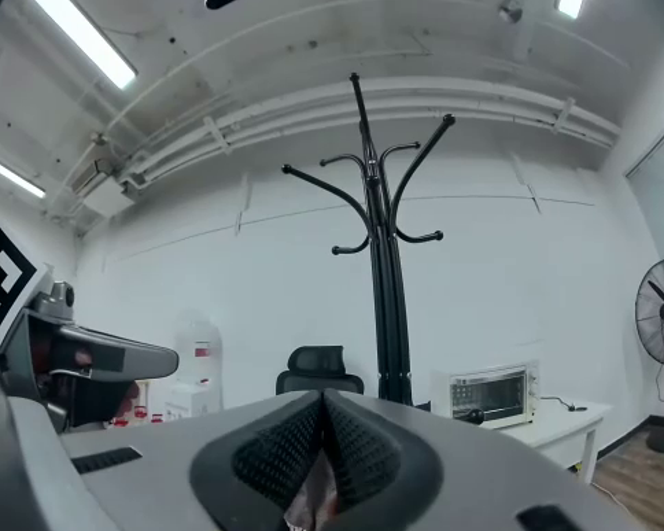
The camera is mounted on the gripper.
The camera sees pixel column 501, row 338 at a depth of 111 cm.
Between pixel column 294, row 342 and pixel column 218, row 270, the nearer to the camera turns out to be pixel column 294, row 342.
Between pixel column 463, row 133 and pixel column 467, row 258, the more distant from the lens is pixel column 463, row 133.
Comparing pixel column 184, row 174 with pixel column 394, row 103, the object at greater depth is pixel column 184, row 174.
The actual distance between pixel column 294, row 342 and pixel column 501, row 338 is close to 140 cm.
